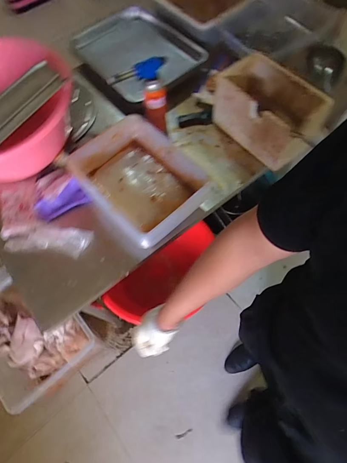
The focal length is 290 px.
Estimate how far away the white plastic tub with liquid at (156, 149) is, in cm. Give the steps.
Opposite edges: (100, 134), (181, 223)
Physical size ≈ 33.0 cm
Size in pixels = √((181 - 100)² + (223 - 134)²) = 120 px
Depth = focal length × physical size / size in pixels = 290 × 33.0 / 120 = 79.8 cm
